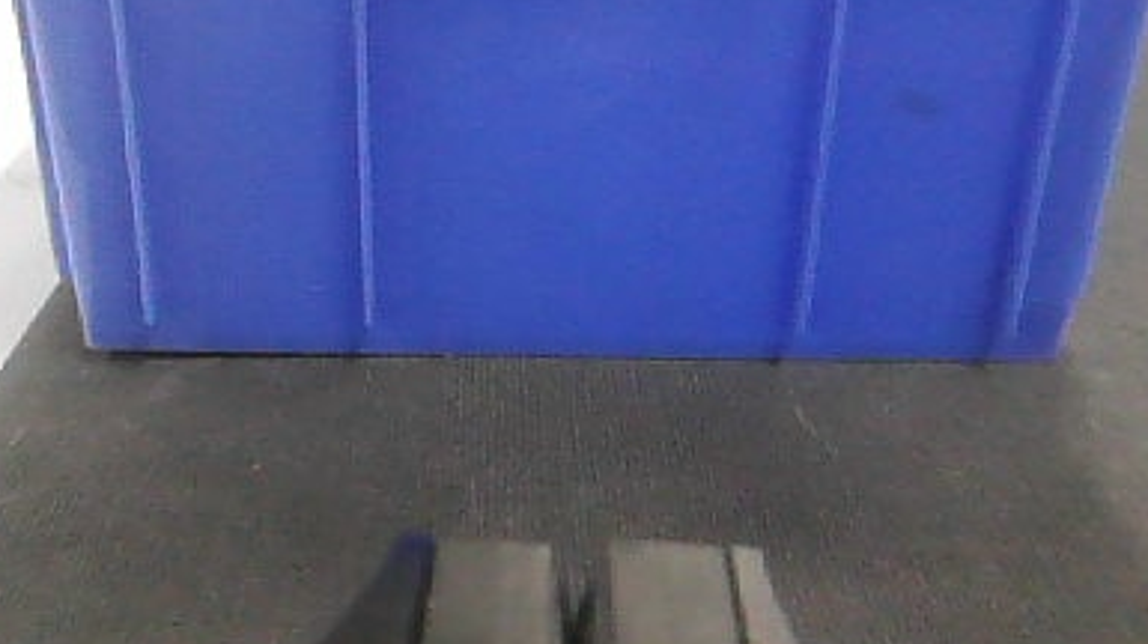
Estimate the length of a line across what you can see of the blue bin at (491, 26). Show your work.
Actual span ≈ 31.5 cm
Endpoints: (22, 21), (1140, 33)
Span in the image = √((1140 − 22)² + (33 − 21)²) = 1118 px
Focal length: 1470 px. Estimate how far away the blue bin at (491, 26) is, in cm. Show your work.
Depth = focal length × actual span / span in the image = 1470 × 31.5 / 1118 = 41.4 cm
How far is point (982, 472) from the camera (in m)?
0.412
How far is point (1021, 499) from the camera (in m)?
0.402
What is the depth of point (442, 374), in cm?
44.8
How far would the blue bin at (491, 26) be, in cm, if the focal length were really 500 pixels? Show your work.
Depth = focal length × actual span / span in the image = 500 × 31.5 / 1118 = 14.1 cm
